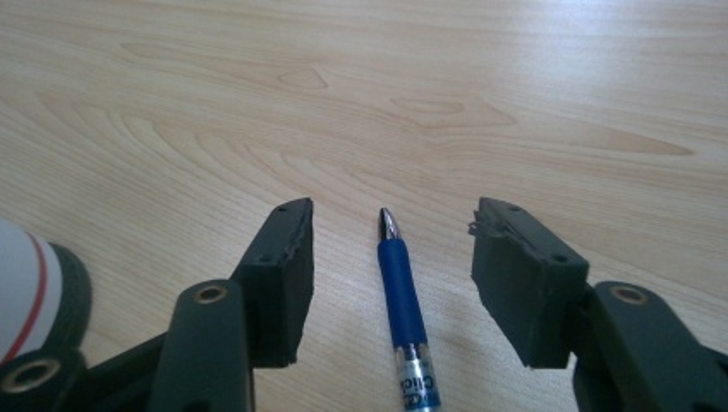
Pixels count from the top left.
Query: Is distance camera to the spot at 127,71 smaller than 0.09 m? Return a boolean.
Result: false
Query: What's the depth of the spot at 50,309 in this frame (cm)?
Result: 13.6 cm
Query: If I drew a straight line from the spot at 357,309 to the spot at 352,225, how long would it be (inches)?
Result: 1.4 in
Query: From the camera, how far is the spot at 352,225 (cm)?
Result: 15.8 cm
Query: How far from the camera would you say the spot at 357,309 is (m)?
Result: 0.140 m
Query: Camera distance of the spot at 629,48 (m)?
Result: 0.190 m
